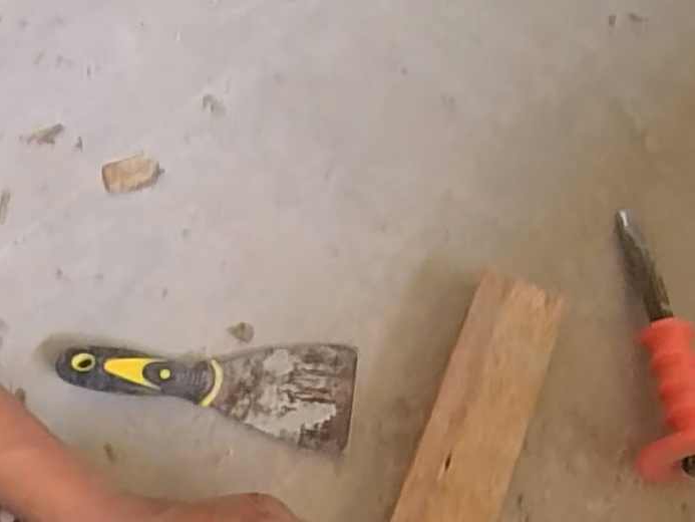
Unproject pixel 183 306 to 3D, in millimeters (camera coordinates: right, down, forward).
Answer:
(-118, 33, 512)

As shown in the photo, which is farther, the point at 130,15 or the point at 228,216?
the point at 130,15

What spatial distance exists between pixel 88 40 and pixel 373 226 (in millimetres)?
305

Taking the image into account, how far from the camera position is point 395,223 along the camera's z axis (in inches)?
21.25

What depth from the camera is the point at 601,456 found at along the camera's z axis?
471 mm

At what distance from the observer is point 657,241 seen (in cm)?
53.6

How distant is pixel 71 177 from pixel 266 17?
218 mm

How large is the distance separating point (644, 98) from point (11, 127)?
1.695ft

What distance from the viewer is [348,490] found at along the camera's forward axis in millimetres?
466

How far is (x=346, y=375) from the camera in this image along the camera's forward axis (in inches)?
19.05

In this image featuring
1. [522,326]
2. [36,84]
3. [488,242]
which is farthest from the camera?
[36,84]

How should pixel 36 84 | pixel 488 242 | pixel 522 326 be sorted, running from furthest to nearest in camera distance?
pixel 36 84 → pixel 488 242 → pixel 522 326

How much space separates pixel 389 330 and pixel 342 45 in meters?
0.26

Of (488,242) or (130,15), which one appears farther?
(130,15)

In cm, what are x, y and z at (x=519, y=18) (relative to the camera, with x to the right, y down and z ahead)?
(14.9, -20.9, 61.4)

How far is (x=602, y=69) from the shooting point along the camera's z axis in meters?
0.59

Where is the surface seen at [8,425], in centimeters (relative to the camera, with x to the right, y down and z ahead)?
(-17.0, 8.2, 35.7)

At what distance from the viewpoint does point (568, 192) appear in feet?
1.80

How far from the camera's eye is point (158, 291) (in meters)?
0.51

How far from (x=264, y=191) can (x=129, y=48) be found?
0.19m

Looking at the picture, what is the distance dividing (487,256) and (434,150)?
97 millimetres

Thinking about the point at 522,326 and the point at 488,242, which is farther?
the point at 488,242

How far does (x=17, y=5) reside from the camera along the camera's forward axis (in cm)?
62.3
